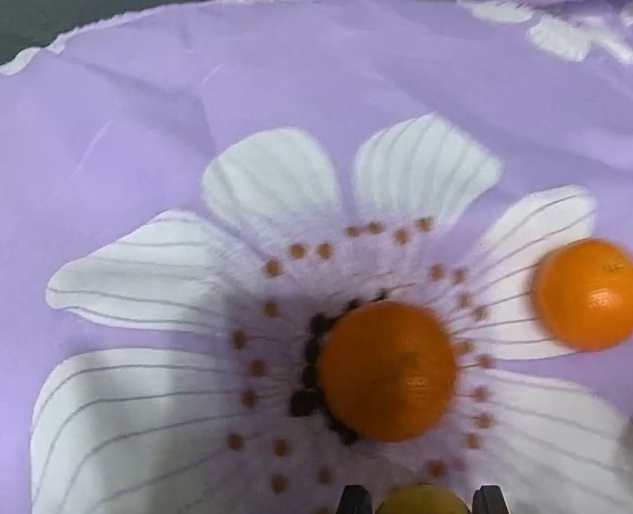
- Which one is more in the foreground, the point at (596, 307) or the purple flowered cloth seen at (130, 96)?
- Pretty sure it's the point at (596, 307).
